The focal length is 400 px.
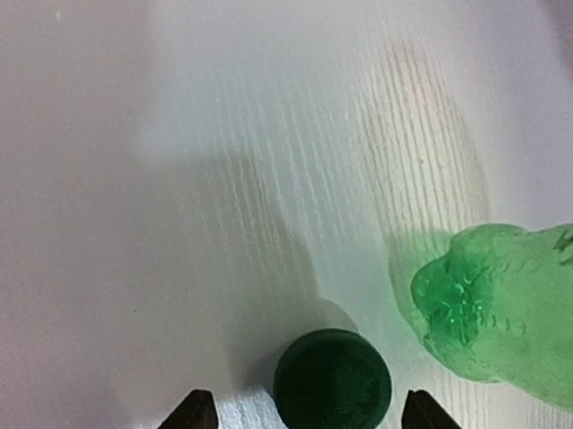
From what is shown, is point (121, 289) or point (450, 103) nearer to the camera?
point (121, 289)

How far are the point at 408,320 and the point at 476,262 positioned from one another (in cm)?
4.1

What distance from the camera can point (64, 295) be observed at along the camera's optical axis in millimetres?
115

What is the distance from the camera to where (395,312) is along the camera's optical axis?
151 mm

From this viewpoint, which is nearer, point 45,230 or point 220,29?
point 45,230

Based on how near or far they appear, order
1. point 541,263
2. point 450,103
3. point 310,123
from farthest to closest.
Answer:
1. point 450,103
2. point 310,123
3. point 541,263

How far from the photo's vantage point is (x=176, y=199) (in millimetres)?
128

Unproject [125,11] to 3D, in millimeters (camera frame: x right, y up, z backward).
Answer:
(-59, 72, -125)

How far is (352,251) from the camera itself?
14.7cm

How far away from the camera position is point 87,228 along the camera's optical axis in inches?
4.66

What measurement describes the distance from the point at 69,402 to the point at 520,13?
11.49 inches

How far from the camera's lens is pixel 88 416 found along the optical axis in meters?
0.113

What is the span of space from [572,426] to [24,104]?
33.1cm

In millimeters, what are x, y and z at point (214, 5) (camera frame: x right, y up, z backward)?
(-28, 78, -136)

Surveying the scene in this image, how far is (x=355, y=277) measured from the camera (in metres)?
0.146

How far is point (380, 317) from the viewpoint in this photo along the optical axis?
5.84 inches

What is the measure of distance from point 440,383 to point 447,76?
0.138 m

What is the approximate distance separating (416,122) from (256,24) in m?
0.077

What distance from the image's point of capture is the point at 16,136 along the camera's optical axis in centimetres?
11.2

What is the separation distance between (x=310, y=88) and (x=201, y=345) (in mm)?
99

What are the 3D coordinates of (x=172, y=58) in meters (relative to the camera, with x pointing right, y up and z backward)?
(-0.040, 0.054, -0.130)

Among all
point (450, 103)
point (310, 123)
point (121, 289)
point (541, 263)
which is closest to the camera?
point (541, 263)
